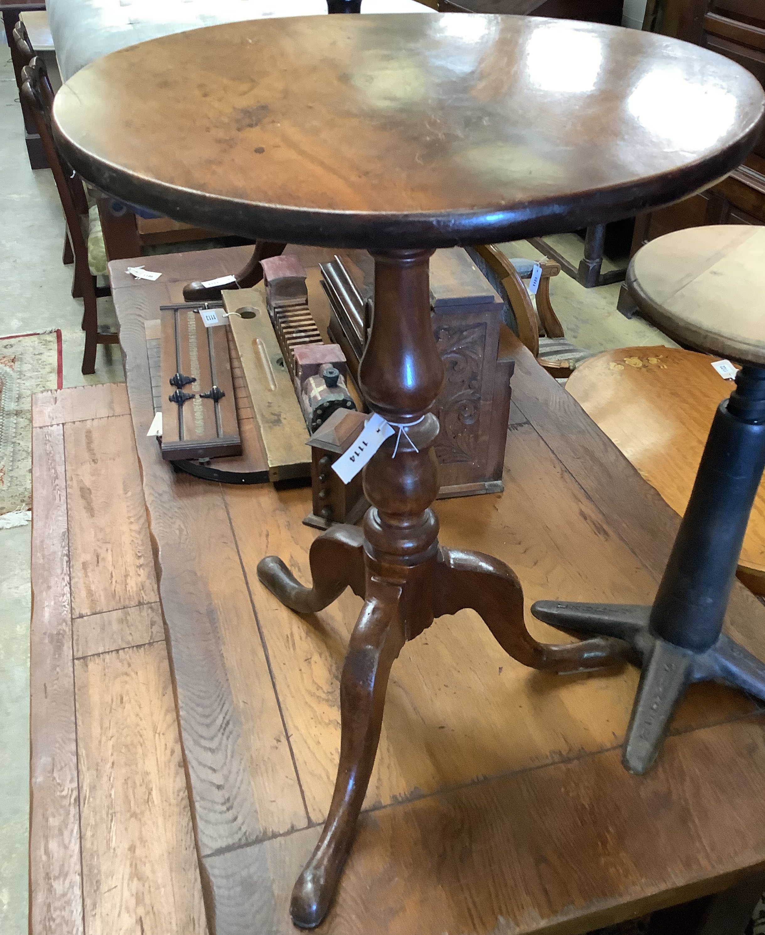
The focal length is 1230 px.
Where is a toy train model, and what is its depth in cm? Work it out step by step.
Pixel: (305, 343)
Endpoints: (273, 257), (329, 416)
Apparent size = √((329 − 273)² + (416 − 257)²) = 169 px
Real size ≈ 23.6 cm
Distance = focal length × real size / apparent size = 1230 × 23.6 / 169 = 171.8 cm
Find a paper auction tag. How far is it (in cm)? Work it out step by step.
Pixel: (363, 448)
Endpoints: (339, 478), (384, 420)
Apparent size = √((384 − 339)² + (478 − 420)²) = 73 px
Real size ≈ 7.2 cm
Distance = focal length × real size / apparent size = 1230 × 7.2 / 73 = 121.3 cm
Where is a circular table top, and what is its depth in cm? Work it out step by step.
Pixel: (407, 125)
Endpoints: (59, 131), (760, 120)
Apparent size = √((760 − 59)² + (131 − 120)²) = 701 px
Real size ≈ 60.0 cm
Distance = focal length × real size / apparent size = 1230 × 60.0 / 701 = 105.3 cm
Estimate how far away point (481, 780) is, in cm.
134.5
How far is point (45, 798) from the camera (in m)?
1.45
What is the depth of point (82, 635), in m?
1.64
